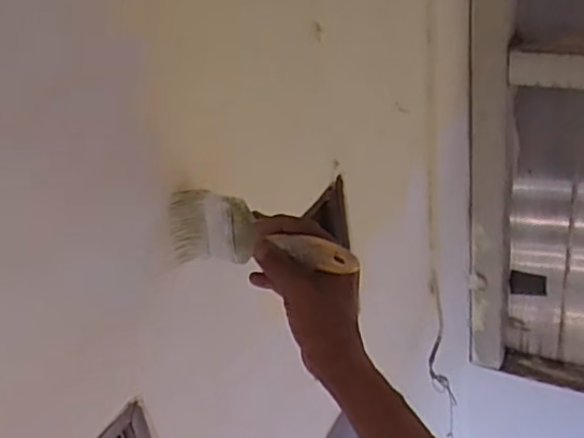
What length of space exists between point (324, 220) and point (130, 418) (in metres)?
0.423

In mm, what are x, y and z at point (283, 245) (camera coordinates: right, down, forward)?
(-7, 22, 549)

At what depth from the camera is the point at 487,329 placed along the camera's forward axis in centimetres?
176.5

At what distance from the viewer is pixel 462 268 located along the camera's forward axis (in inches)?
67.06

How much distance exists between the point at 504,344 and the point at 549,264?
281mm

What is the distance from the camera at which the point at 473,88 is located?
1432 millimetres

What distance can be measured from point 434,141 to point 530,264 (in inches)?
25.94

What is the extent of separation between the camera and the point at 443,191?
1586 mm

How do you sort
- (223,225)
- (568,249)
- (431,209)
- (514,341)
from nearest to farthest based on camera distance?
(223,225) < (431,209) < (568,249) < (514,341)

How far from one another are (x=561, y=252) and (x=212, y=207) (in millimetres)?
1298

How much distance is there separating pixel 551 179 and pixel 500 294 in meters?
0.328

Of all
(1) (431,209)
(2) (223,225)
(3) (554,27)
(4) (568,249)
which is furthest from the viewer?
(4) (568,249)

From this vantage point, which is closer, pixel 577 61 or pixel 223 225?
pixel 223 225

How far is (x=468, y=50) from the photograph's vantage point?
137.8 centimetres

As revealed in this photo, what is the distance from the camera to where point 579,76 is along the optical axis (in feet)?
4.645

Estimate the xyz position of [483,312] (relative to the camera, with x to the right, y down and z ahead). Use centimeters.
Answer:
(50.7, 24.8, 174.5)

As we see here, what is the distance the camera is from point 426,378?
131.5 centimetres

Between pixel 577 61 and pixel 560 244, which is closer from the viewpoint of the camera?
pixel 577 61

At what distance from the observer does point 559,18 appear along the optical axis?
1.423m

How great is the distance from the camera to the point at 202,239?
62.1 cm

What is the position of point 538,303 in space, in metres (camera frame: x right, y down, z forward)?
(0.657, 0.225, 1.758)

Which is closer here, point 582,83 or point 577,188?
point 582,83

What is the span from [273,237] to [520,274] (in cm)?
133.4
